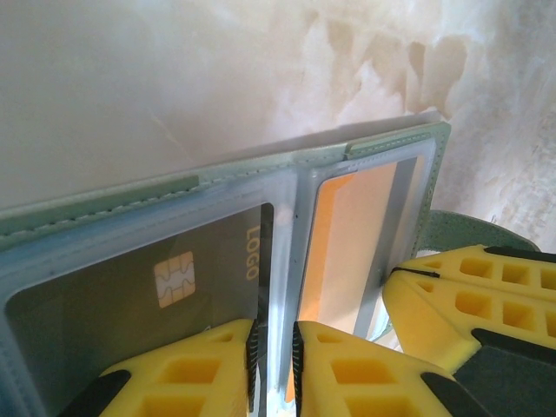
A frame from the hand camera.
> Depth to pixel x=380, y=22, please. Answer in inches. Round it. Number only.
4
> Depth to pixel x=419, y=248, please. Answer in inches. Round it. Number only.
6
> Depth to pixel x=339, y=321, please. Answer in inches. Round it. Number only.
5
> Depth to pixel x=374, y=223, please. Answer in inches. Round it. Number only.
4
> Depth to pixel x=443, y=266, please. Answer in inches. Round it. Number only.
5
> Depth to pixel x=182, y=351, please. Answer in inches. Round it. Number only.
3
